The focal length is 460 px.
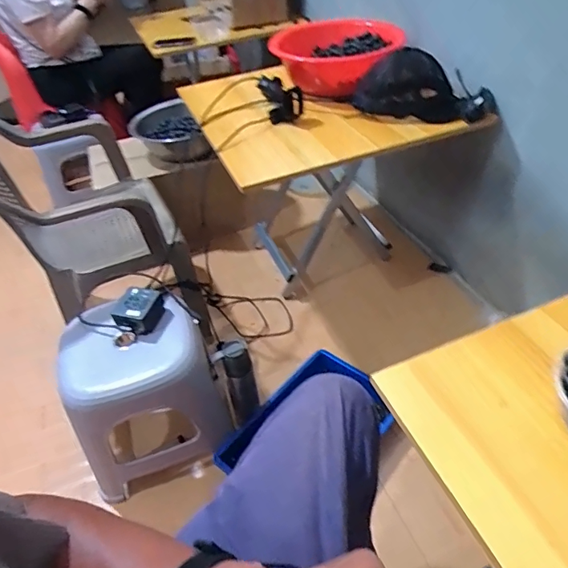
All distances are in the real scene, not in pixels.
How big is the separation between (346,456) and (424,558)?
1.304 feet

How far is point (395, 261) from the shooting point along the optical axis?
1.429 metres

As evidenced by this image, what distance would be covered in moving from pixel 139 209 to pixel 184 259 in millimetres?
182

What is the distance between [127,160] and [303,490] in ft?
3.947

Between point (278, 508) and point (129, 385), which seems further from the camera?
point (129, 385)

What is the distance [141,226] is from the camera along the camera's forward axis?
940 millimetres

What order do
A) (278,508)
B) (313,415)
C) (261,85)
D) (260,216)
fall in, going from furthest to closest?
(260,216), (261,85), (313,415), (278,508)

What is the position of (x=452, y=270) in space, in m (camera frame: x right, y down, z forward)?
(0.475, -0.037, 1.296)

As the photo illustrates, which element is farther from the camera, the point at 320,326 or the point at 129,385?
the point at 320,326

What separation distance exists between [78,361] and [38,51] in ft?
4.136

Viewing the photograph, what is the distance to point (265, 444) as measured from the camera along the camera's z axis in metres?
0.570

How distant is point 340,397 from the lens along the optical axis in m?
0.590

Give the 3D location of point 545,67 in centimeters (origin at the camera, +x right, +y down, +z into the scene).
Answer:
(52.1, -43.2, 92.0)

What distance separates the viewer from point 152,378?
0.797 metres

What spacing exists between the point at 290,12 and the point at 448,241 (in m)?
1.126

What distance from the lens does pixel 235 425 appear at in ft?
3.206

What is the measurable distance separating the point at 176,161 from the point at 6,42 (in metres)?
0.789

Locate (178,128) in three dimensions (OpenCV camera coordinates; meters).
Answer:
(-0.313, -0.461, 1.367)

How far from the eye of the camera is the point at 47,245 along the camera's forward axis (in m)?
0.993

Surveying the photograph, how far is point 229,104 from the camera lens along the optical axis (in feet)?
3.636

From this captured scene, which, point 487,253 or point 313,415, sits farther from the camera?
point 487,253

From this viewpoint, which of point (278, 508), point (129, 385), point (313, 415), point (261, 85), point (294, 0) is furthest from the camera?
point (294, 0)

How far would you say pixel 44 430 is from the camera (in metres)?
1.002
